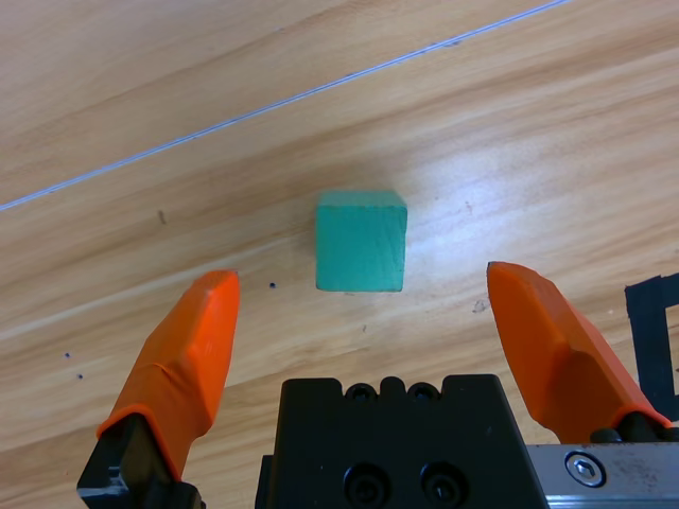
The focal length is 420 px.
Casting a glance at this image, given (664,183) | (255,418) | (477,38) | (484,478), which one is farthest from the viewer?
(255,418)

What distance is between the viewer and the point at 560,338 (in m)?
0.10

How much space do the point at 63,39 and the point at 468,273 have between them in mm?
238

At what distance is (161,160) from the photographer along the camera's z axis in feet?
0.71

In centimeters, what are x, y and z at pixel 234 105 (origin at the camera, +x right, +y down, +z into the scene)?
(-5.2, -7.6, 20.8)

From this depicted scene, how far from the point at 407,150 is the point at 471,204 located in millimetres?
45

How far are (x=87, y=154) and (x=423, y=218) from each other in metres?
0.18

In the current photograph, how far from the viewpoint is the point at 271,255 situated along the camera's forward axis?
232mm

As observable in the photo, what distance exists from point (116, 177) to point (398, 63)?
0.16 metres

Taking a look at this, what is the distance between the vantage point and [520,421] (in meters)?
0.26

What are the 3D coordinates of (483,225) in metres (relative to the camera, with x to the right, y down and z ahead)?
(0.078, -0.018, 0.225)

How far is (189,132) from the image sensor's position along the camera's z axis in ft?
0.69

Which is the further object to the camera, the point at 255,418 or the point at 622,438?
the point at 255,418

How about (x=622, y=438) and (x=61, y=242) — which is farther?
(x=61, y=242)

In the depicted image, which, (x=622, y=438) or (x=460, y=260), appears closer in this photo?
(x=622, y=438)

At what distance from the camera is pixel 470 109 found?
0.678 feet

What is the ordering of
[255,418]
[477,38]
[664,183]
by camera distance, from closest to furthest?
[477,38], [664,183], [255,418]

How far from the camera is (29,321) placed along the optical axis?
246 millimetres

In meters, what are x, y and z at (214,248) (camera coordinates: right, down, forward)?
(-0.068, -0.005, 0.231)

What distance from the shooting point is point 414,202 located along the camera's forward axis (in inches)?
8.73

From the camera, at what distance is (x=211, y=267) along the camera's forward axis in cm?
23.4

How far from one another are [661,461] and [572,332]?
3.4cm

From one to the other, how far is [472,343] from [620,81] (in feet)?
0.51
